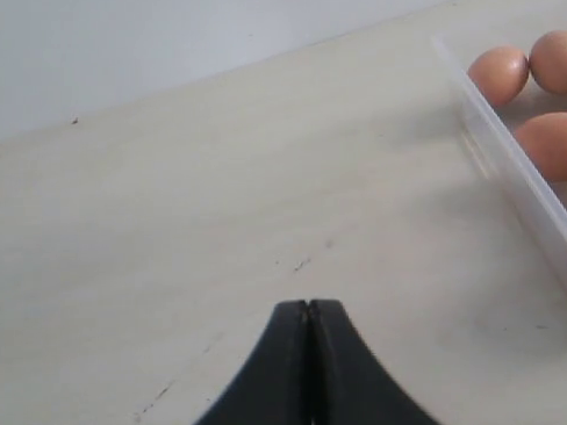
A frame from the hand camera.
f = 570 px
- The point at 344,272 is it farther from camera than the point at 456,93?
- No
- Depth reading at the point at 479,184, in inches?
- 15.2 inches
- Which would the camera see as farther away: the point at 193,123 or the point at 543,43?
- The point at 193,123
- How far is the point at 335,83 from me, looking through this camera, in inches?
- 22.3 inches
